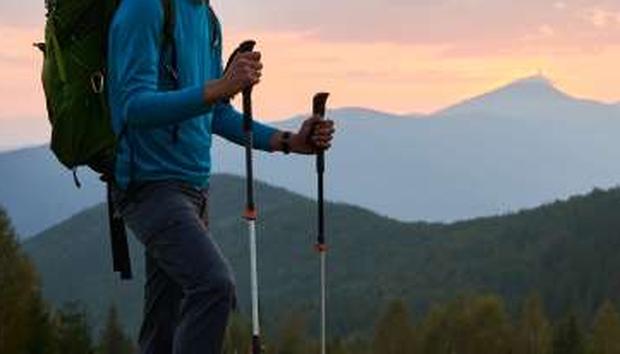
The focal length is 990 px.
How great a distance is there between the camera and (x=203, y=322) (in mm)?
6143

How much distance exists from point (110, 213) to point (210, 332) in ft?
3.32

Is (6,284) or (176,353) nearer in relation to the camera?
(176,353)

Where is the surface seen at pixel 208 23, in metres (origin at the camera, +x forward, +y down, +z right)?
(6.73, -1.04, -0.68)

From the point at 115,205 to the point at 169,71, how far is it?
963 mm

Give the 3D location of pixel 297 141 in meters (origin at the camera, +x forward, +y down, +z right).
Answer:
(6.76, -0.24, -0.08)

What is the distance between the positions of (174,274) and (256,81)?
1.30 meters

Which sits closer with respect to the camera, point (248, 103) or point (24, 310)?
point (248, 103)

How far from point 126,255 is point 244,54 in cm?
171

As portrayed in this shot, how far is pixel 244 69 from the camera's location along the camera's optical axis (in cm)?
587

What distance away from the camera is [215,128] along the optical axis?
7325mm

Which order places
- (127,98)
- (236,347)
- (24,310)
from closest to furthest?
(127,98), (236,347), (24,310)

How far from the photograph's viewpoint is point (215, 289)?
6.11 m

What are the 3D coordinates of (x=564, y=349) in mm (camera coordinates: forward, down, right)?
(78250, 13964, 20515)

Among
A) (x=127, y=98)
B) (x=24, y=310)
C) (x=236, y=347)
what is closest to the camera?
(x=127, y=98)

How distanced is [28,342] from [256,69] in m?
46.4

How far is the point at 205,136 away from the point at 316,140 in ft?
2.53

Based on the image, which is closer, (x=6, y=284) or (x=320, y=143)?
(x=320, y=143)

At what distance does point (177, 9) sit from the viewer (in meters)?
6.29

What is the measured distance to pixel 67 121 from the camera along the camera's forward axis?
612cm

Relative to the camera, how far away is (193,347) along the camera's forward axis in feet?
20.3

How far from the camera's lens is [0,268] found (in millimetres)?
59714

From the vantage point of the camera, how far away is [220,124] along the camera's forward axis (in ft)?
23.7
